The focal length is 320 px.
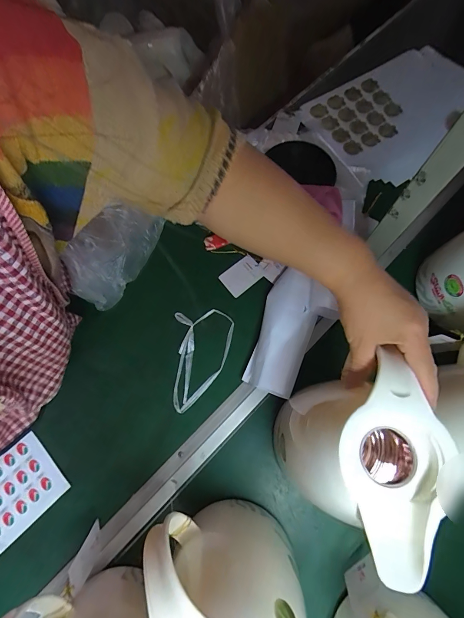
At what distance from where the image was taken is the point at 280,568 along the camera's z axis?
341mm

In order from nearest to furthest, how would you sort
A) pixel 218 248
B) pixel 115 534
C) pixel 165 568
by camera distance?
pixel 165 568, pixel 115 534, pixel 218 248

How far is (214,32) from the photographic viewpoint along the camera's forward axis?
68.6 centimetres

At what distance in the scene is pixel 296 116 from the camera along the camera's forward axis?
0.647m

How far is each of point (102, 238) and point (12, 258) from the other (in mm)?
273

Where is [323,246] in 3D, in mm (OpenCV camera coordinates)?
(81, -55, 283)

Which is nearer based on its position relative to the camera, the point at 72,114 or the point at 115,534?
the point at 72,114

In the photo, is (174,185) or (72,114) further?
(174,185)

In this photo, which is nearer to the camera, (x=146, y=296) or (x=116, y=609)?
(x=116, y=609)

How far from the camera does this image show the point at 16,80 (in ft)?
0.569

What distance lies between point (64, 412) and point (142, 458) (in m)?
0.147

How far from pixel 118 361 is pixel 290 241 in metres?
0.352

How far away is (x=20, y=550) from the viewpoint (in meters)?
0.448

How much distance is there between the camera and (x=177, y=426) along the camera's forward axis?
1.607 ft

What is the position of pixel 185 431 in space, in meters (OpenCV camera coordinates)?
(-0.071, 0.187, 0.487)

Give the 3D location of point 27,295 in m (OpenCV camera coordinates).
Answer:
(-0.166, -0.011, 0.258)

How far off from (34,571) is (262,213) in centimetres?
55.8

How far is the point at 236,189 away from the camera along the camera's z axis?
30.0cm

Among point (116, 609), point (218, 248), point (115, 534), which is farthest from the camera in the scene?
point (218, 248)

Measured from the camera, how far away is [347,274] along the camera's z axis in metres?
0.292

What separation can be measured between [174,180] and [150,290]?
27.9 centimetres

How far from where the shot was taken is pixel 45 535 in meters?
0.451

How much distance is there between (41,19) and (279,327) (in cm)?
40.0
